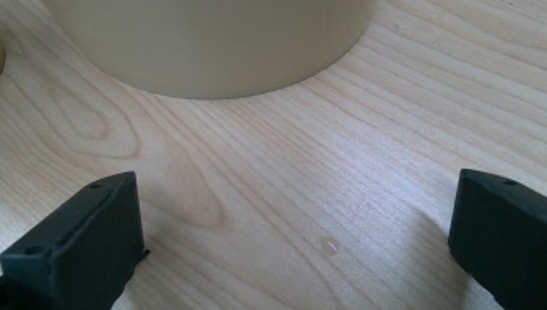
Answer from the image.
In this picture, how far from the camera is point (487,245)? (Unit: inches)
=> Approx. 3.0in
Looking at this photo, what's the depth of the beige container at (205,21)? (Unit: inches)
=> Approx. 3.7in
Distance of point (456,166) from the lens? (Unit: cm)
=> Approx. 11.3cm
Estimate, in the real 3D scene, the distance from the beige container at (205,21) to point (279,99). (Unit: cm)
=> Approx. 4.0cm
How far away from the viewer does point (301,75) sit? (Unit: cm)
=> Approx. 12.5cm
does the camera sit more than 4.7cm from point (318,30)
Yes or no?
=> Yes
